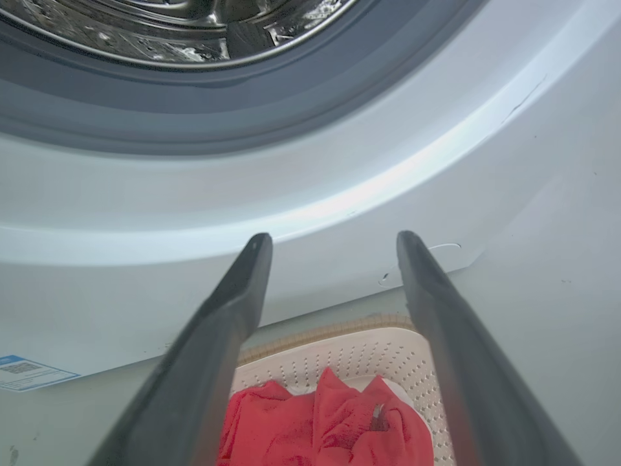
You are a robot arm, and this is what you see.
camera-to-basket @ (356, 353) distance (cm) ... 35
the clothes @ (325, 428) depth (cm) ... 31
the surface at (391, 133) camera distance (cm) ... 23
